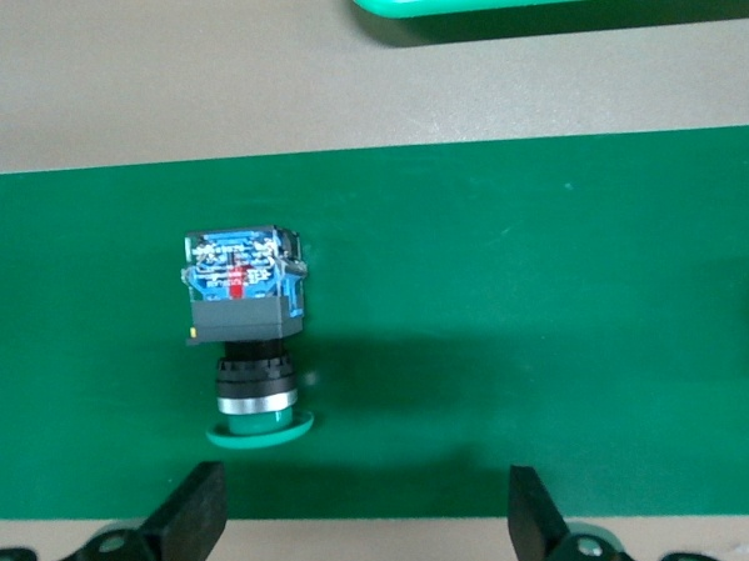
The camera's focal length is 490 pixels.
How far away along the pointing direction is the green-capped button at pixel <244, 325> from the gripper fingertips, in cm?

1.5 centimeters

The gripper should point straight at the green-capped button at pixel <244, 325>. How far must it move in each in-plane direction, in cm?

Left by 4.6 centimeters, up by 5.0 centimeters

